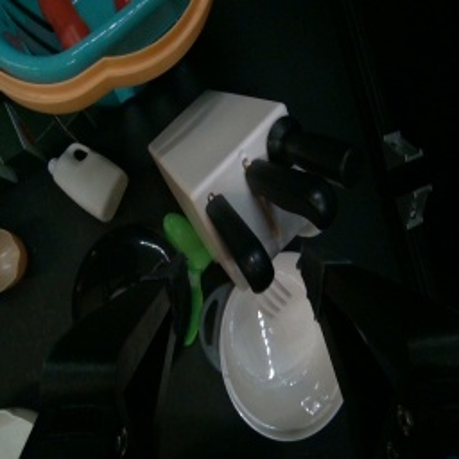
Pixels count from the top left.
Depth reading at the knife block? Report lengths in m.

0.19m.

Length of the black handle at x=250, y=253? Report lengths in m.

0.05m.

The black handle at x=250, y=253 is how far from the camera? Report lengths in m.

0.12m.

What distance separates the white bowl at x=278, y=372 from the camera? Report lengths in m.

0.28m.

